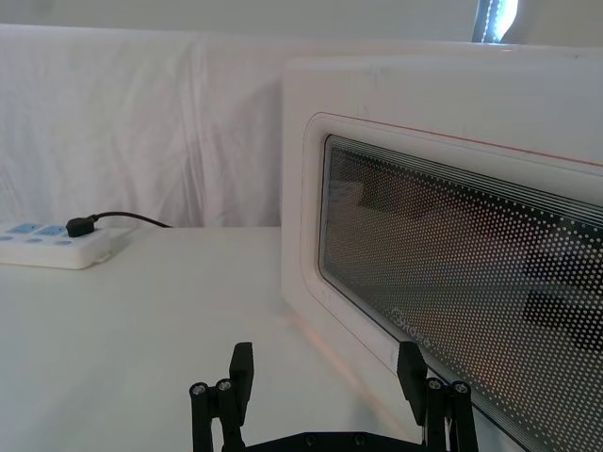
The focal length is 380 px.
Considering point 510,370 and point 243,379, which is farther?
point 510,370

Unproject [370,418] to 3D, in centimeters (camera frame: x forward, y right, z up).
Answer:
(27.4, 4.9, -14.3)

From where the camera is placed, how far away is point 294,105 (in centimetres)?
31.4

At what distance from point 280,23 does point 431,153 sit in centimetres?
73.6

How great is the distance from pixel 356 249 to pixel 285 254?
106 millimetres

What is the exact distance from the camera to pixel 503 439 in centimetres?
18.8

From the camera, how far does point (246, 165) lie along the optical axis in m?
0.657

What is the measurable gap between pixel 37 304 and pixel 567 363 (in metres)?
0.470

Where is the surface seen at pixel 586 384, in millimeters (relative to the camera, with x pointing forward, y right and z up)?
(157, 119, -67)

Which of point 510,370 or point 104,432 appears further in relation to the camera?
point 104,432

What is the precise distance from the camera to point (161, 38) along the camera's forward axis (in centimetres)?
58.2

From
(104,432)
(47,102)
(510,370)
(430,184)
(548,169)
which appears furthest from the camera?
(47,102)

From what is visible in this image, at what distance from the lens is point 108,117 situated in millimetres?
606

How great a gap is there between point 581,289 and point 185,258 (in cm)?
45.9

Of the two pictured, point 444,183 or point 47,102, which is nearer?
point 444,183

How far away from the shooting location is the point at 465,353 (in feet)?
0.686

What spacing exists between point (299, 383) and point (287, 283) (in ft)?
0.346

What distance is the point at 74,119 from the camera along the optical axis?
0.601 meters

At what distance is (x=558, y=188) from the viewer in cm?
15.0

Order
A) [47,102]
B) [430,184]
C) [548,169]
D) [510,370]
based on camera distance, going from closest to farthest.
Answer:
[548,169] → [510,370] → [430,184] → [47,102]

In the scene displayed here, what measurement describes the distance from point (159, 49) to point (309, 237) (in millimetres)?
443

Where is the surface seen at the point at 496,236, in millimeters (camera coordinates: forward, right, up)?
(183, 94, -5)

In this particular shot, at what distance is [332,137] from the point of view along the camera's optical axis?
29.1 cm
